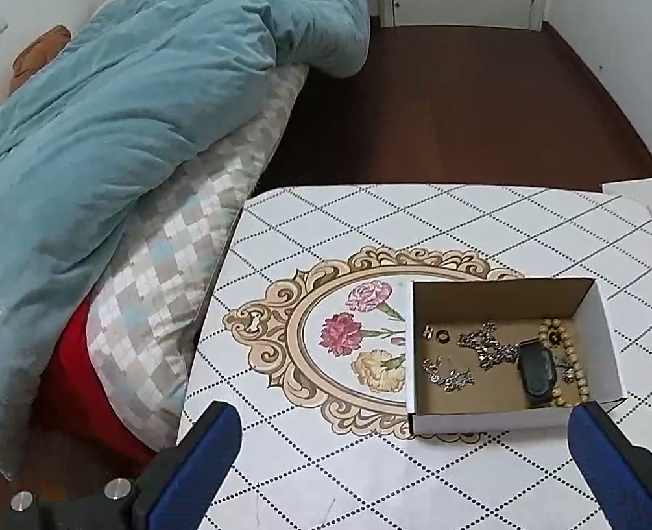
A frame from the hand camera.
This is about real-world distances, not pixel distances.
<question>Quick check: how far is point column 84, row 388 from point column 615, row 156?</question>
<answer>roughly 62.8 in</answer>
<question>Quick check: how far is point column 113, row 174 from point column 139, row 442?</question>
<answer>roughly 13.7 in</answer>
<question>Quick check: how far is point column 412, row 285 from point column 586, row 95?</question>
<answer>roughly 64.5 in</answer>
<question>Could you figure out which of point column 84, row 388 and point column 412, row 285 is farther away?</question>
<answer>Point column 84, row 388 is farther.</answer>
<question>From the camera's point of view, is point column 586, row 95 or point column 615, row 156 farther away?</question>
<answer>It would be point column 586, row 95.</answer>
